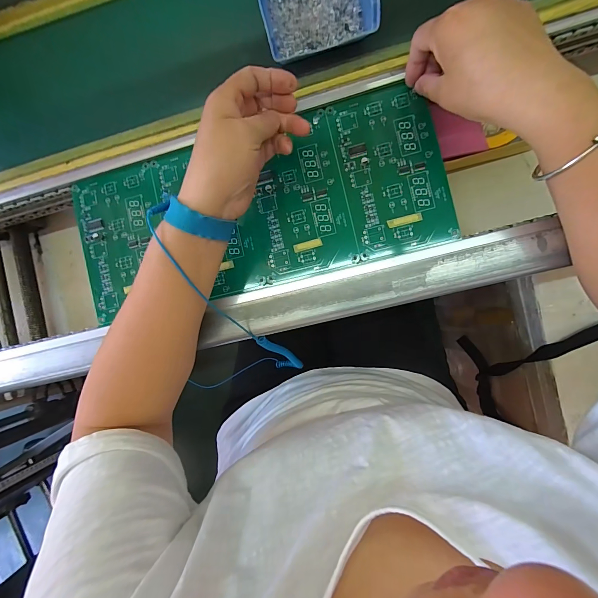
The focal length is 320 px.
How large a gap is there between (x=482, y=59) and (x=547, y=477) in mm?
304

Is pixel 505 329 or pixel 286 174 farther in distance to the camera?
pixel 505 329

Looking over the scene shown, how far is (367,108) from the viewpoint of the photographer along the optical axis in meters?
0.343

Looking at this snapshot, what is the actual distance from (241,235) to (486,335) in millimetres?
619

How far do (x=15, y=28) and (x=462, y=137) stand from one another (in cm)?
55.4

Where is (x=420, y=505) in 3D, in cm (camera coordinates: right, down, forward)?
(8.0, 13.6, 21.0)

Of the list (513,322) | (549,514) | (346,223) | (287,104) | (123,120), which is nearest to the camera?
(549,514)

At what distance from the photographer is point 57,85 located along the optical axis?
0.405 metres

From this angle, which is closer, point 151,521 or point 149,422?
point 151,521

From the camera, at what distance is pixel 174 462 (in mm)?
303

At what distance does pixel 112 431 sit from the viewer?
0.276 meters

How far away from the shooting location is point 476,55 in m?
0.243

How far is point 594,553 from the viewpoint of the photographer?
0.576 ft

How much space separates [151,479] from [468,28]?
0.429m

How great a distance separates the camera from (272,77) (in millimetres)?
286

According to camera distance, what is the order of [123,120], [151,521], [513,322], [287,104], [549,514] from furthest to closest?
[513,322] → [123,120] → [287,104] → [151,521] → [549,514]

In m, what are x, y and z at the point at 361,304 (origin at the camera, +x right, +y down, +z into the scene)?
(0.063, 0.006, 0.324)

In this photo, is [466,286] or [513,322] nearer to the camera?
[466,286]

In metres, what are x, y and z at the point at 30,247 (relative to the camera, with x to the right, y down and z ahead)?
(-0.406, -0.077, 0.482)

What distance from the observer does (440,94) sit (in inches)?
11.21

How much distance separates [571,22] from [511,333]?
0.452 m

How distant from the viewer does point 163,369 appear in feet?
1.032

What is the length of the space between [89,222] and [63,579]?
33.4 centimetres
